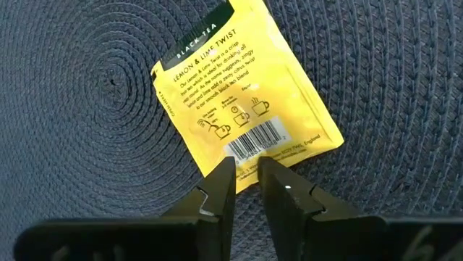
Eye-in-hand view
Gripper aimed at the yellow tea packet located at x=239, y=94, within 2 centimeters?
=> nope
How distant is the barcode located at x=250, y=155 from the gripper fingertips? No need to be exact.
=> 0.01 meters
